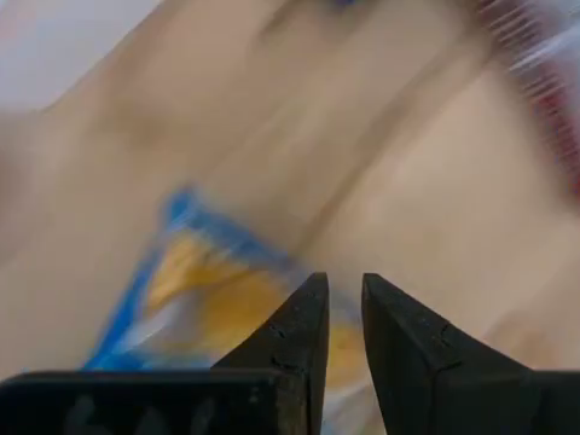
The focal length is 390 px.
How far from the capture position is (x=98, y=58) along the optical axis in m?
0.173

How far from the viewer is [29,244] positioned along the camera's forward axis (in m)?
0.186

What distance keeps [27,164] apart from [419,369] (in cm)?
18.8

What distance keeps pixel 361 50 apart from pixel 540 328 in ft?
0.519

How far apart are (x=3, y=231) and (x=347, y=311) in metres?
0.164

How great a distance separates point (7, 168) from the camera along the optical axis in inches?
7.13

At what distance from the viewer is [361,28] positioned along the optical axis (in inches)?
6.62

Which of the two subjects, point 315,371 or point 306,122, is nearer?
point 315,371

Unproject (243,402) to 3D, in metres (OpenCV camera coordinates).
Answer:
(-0.004, 0.017, 0.036)

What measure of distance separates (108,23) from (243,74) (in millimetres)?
61

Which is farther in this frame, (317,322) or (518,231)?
(518,231)

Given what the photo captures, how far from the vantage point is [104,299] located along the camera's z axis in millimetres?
189

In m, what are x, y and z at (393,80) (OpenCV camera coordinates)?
(0.046, -0.061, 0.171)

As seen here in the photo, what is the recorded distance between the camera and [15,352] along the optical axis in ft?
0.635

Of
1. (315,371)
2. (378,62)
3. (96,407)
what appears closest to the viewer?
(96,407)

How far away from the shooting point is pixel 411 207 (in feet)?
0.585

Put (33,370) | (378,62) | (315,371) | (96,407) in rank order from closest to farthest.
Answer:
1. (96,407)
2. (315,371)
3. (378,62)
4. (33,370)

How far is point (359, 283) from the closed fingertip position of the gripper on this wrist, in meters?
0.078

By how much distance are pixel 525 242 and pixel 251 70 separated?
0.149m

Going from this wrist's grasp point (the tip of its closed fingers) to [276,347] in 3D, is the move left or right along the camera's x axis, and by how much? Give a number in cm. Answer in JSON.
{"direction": "left", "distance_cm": 1.8}

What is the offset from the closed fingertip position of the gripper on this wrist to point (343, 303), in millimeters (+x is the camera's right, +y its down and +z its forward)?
(10, 21, 77)

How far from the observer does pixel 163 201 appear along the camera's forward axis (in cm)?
18.1

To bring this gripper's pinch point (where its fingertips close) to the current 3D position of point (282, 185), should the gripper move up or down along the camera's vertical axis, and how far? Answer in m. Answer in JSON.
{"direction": "up", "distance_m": 0.035}

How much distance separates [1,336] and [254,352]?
0.617 feet

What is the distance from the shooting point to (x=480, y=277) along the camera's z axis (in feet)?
0.598

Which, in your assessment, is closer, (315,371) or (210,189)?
(315,371)

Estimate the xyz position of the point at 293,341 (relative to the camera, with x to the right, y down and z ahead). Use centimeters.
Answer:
(0.1, 2.1, 6.7)
